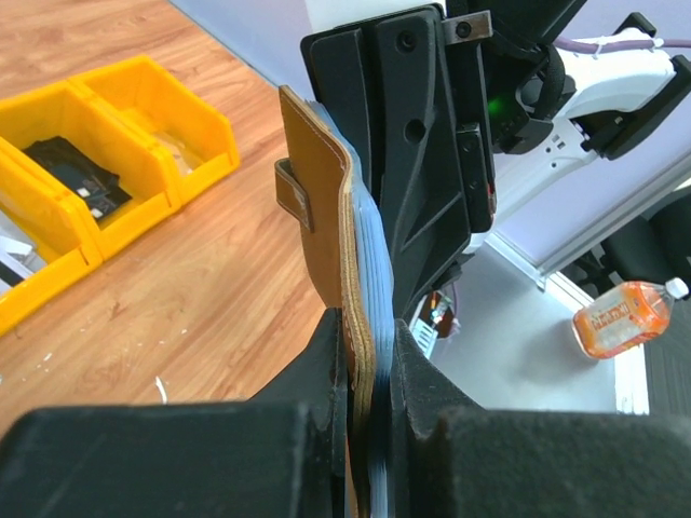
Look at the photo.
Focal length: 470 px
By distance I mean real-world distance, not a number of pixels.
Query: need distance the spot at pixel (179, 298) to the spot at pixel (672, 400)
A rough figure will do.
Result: 2855mm
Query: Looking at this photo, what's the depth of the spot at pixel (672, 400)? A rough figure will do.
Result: 2441mm
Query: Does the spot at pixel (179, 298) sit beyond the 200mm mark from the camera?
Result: Yep
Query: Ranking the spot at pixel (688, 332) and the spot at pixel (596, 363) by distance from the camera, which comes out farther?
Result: The spot at pixel (688, 332)
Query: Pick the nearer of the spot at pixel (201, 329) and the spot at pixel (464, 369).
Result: The spot at pixel (201, 329)
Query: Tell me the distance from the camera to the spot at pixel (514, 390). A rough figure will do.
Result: 710mm
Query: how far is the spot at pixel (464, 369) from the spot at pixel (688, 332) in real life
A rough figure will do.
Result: 3169mm
